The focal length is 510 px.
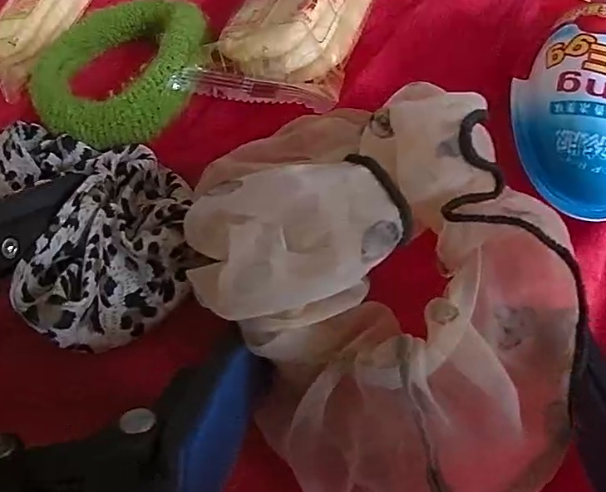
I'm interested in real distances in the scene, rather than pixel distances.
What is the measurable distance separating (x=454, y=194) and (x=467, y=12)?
0.343 feet

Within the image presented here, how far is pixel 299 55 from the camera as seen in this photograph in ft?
0.479

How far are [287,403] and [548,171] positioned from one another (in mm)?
84

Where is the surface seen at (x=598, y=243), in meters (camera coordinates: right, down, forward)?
(0.077, 0.001, 0.119)

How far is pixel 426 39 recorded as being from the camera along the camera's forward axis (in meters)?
0.160

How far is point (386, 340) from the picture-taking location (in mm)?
92

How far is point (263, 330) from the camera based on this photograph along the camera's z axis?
0.101 meters

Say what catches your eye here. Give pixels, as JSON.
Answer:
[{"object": "sheer beige organza scrunchie", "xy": [390, 319]}]

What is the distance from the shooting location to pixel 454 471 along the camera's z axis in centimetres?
8.3

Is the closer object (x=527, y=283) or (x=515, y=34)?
(x=527, y=283)

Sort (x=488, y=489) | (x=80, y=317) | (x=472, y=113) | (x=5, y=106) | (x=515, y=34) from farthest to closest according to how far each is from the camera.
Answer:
(x=5, y=106) > (x=515, y=34) > (x=80, y=317) > (x=472, y=113) > (x=488, y=489)

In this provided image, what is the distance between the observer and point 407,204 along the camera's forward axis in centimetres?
9.7

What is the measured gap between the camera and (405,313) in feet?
0.397

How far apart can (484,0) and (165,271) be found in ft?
0.483

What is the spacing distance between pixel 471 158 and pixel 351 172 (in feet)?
0.081

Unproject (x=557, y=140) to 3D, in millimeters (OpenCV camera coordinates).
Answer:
(62, -25, 111)

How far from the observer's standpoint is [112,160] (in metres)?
0.142

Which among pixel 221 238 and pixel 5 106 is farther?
pixel 5 106
